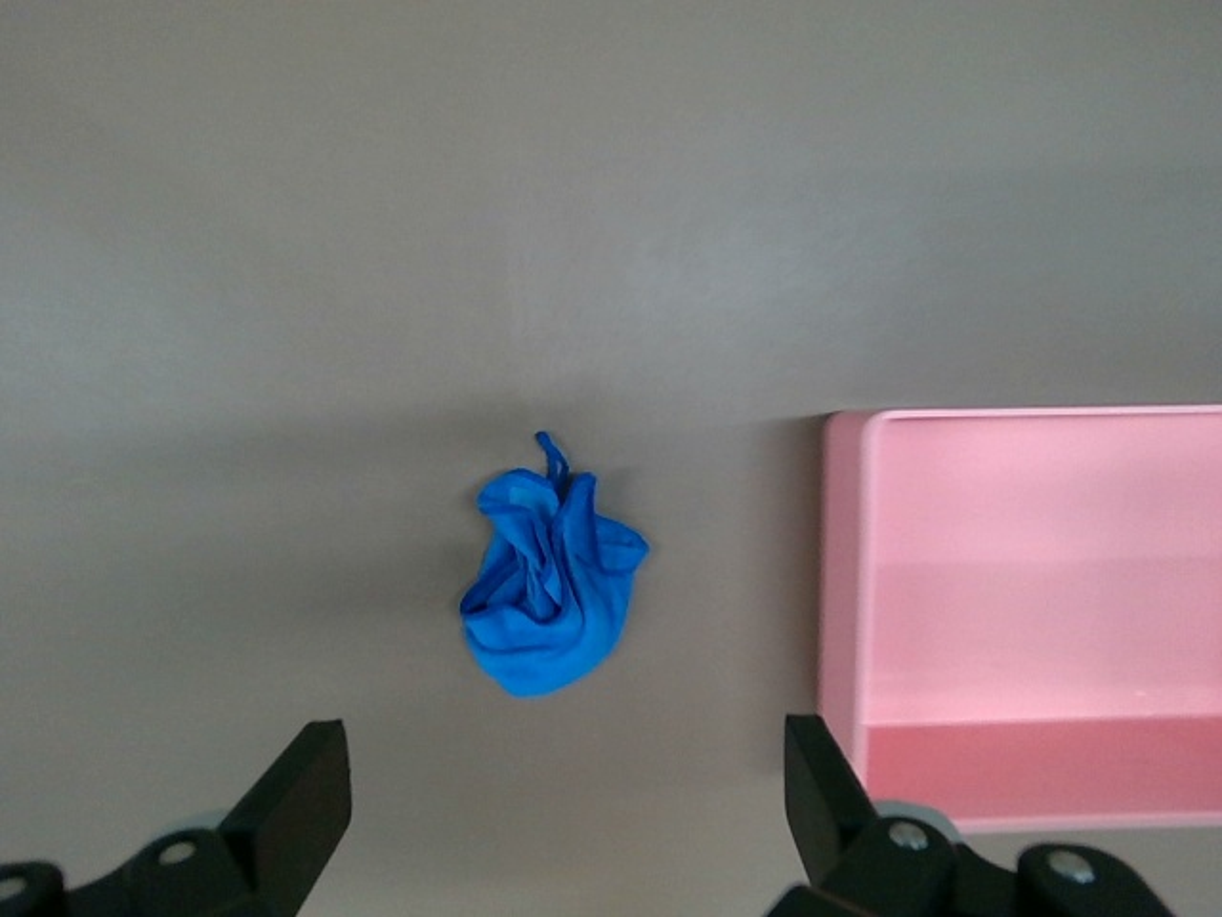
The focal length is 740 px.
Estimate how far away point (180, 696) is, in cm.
49.5
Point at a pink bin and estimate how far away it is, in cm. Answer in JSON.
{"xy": [1020, 667], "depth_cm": 49.9}
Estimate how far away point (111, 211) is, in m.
0.447
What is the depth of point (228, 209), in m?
0.448
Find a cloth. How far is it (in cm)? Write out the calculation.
Pixel: (545, 606)
Edges: (469, 647), (600, 516)
Apparent span = √((600 - 469)² + (647 - 516)²) = 185 px
Real span ≈ 11.9 cm
Depth = focal length · real span / apparent span = 740 · 11.9 / 185 = 47.6 cm
